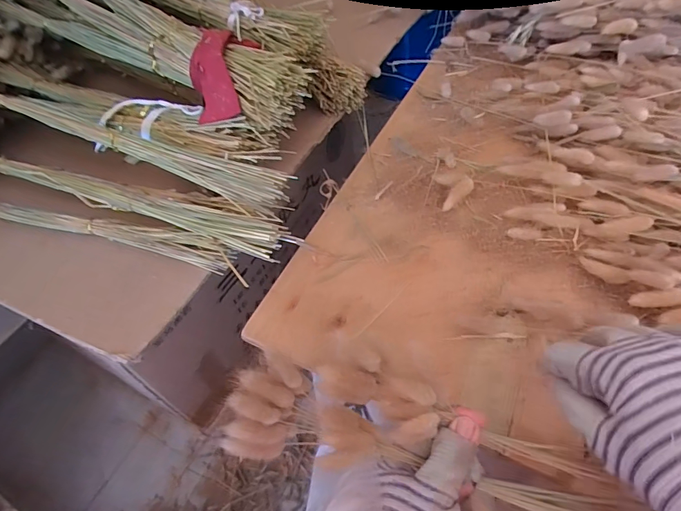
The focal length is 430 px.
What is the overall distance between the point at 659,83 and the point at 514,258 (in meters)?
0.29

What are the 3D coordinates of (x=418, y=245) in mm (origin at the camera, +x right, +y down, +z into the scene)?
(85, -11, 464)

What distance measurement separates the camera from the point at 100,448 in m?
0.95

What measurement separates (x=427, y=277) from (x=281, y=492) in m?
0.65

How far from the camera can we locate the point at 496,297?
412mm

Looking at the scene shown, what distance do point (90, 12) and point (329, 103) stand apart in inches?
12.76

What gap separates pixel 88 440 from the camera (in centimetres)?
97.4

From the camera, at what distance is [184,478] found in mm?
887

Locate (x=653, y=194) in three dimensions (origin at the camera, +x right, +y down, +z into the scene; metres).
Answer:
(0.305, -0.060, 0.417)

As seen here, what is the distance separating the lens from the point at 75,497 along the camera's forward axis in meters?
0.89

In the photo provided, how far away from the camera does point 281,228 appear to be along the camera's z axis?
16.59 inches

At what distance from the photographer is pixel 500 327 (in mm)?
388

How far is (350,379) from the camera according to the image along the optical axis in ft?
0.93

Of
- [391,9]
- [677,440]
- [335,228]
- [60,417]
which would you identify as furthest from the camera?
[60,417]

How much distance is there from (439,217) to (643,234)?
195 mm

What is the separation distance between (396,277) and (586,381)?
8.80 inches

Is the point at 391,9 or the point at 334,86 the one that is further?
the point at 391,9

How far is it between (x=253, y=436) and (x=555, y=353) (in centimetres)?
20.3

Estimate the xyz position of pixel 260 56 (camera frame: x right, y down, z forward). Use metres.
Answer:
(-0.088, -0.218, 0.469)

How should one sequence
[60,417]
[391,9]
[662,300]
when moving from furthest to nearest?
1. [60,417]
2. [391,9]
3. [662,300]

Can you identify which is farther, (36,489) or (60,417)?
(60,417)

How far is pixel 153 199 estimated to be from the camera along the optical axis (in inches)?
17.29

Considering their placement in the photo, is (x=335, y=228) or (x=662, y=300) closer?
(x=662, y=300)
